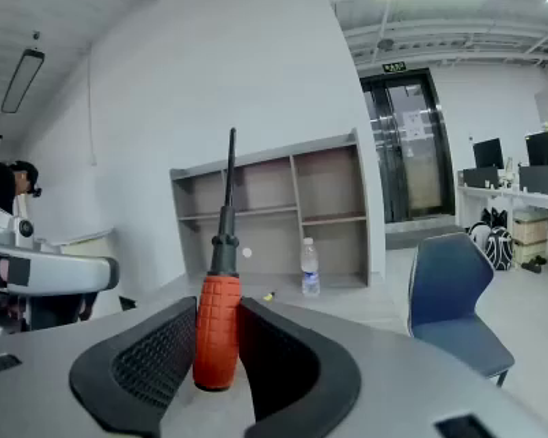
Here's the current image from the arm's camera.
Straight-line distance, the spot at pixel [362, 169] to the spot at pixel [306, 277]?
[A] 812 mm [B] 432 mm [C] 229 mm [D] 1527 mm
Answer: B
From where this photo was taken, how far away is the spot at pixel [362, 169]?
[A] 728 mm [B] 435 mm
Answer: A
How far away does the spot at pixel [129, 255] sit from the point where this was shot?
[A] 1270 mm [B] 794 mm
Answer: A
Which is the more faraway one, the spot at pixel [100, 59] or the spot at pixel [306, 277]?
[A] the spot at pixel [306, 277] [B] the spot at pixel [100, 59]
Answer: B
Which of the spot at pixel [401, 198] or the spot at pixel [120, 366] is the shorter distance from the camera?
[A] the spot at pixel [120, 366] [B] the spot at pixel [401, 198]
Answer: A
